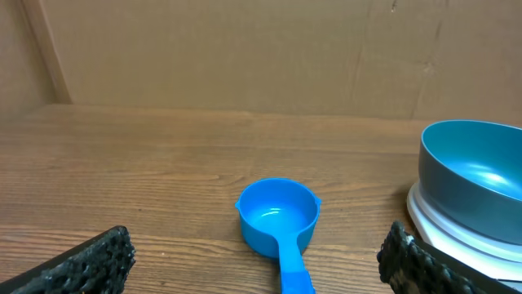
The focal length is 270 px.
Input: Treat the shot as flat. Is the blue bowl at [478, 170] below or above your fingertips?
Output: Above.
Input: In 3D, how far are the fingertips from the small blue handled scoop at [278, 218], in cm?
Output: 22.9 centimeters.
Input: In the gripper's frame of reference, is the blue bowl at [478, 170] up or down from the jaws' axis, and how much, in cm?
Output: 10.7 centimeters down.
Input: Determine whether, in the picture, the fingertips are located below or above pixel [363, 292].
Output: Above.
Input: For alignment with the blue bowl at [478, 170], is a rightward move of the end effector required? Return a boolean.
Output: True
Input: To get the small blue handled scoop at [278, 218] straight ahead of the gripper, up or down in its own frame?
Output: Down.
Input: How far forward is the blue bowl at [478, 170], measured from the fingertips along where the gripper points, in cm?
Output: 22.8 centimeters.
